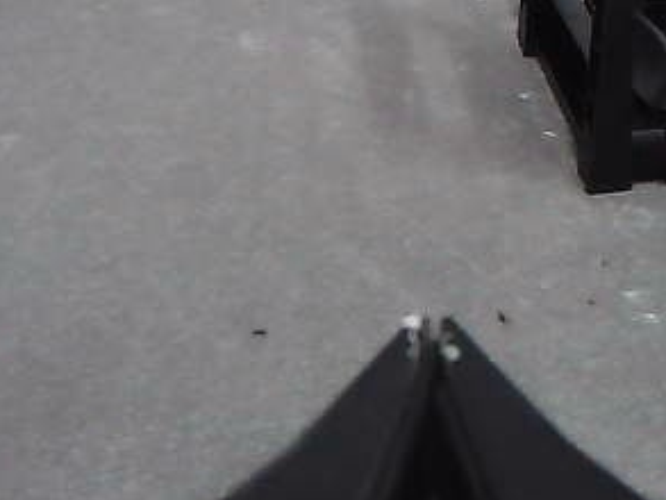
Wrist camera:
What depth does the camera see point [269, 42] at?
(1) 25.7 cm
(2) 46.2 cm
(2)
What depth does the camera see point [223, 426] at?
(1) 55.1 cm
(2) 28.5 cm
(2)
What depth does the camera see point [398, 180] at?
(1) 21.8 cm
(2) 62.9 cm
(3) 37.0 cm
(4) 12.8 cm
(3)
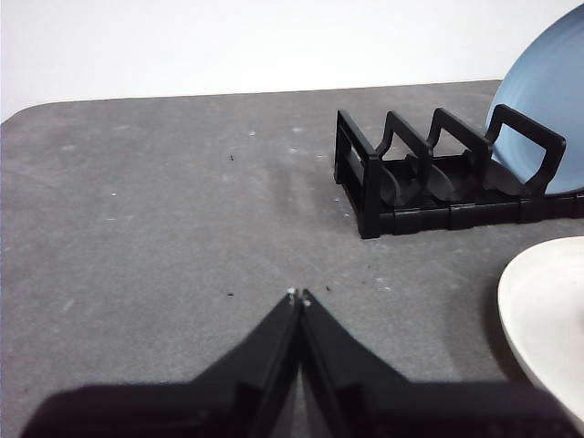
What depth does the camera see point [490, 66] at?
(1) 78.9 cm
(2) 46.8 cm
(1)
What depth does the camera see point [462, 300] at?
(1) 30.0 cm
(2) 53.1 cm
(1)
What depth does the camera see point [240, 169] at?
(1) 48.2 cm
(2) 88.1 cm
(1)
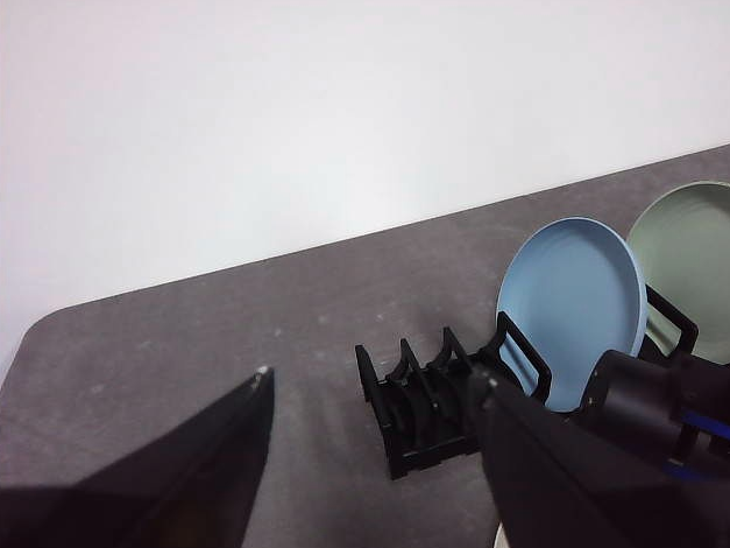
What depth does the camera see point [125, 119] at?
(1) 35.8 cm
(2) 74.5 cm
(2)
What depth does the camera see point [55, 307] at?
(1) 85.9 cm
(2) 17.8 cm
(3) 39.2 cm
(1)
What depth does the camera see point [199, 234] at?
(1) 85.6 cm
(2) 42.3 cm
(1)
